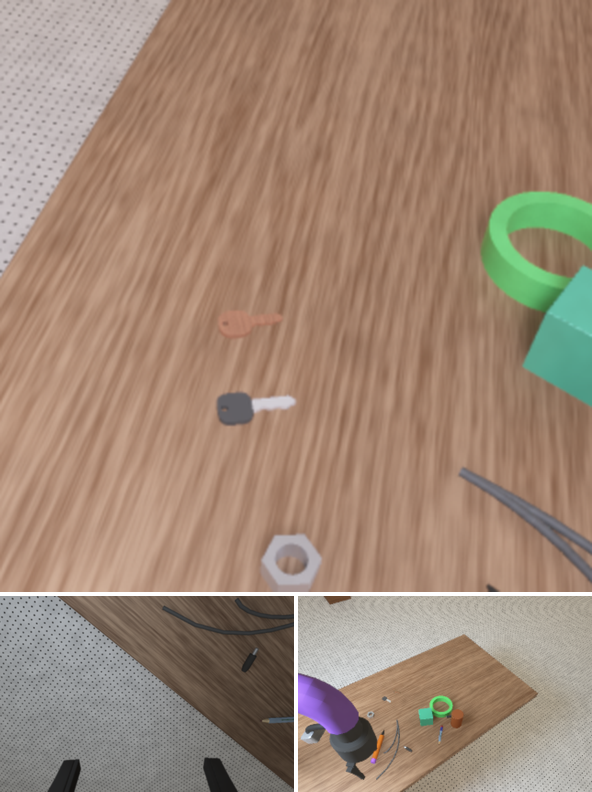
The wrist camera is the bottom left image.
Question: Determine the left-right offset of the pencil from the fingertips. A rough figure will do. Spell it out.
Answer: right: twenty-five centimetres

Question: So how far away from us is the pencil in this picture? A rough figure will do. Spell it out.
Answer: forty-one centimetres

Question: how far forward along the gripper's axis is the plug relative to the finger tips
A rough figure will do. Spell it out.
Answer: twenty-three centimetres

Question: What lateral correction lines the TCP up with the plug? A rough figure will do. Spell it out.
Answer: right: sixteen centimetres

